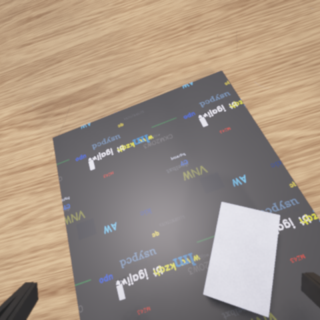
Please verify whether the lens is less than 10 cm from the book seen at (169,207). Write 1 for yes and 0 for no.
0
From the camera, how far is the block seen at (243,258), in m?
0.136 m
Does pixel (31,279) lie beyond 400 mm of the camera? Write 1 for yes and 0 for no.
0
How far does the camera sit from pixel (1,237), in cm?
21.3 cm
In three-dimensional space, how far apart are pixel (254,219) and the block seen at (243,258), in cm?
2.1 cm
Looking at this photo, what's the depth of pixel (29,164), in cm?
24.1 cm
